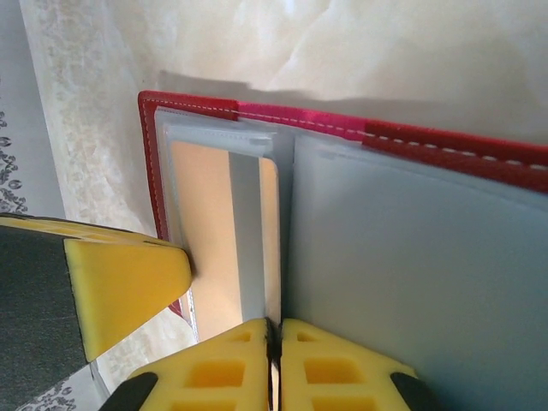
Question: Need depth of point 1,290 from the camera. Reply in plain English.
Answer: The z-distance from the camera to point 1,290 is 91 mm.

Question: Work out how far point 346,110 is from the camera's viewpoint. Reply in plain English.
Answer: The estimated depth of point 346,110 from the camera is 73 mm.

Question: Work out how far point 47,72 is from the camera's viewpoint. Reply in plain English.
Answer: Point 47,72 lies at roughly 327 mm from the camera.

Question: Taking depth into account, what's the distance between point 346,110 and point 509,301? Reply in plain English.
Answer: Between point 346,110 and point 509,301, the distance is 46 mm.

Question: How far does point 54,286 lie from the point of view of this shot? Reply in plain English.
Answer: Judging by eye, point 54,286 is 93 mm from the camera.

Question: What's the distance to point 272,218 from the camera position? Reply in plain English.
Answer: The depth of point 272,218 is 82 mm.

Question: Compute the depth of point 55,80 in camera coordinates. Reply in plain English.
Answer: The image puts point 55,80 at a depth of 306 mm.

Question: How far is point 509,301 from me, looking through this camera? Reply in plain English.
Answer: Point 509,301 is at a depth of 51 mm.

